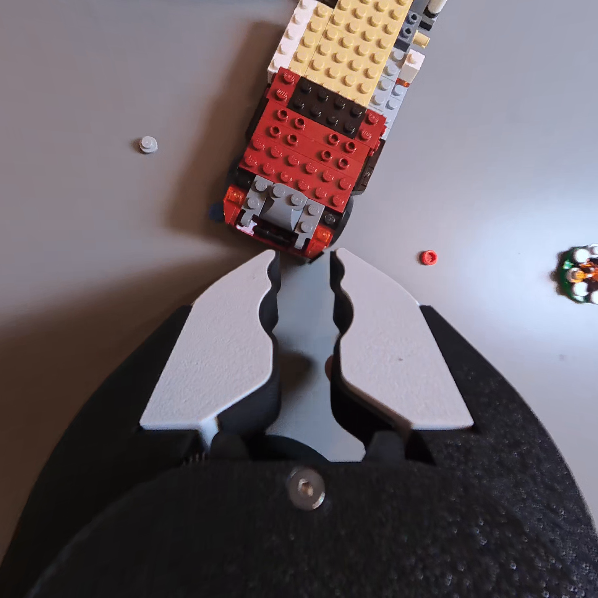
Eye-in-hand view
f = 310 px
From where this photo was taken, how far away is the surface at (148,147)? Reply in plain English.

Maybe 143 mm.

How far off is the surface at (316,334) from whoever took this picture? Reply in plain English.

The surface at (316,334) sits about 159 mm away.

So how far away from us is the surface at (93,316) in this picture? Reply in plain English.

Estimated at 150 mm.

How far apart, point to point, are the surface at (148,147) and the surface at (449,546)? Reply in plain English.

Around 173 mm.

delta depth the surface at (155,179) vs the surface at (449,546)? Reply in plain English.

About 102 mm further away.

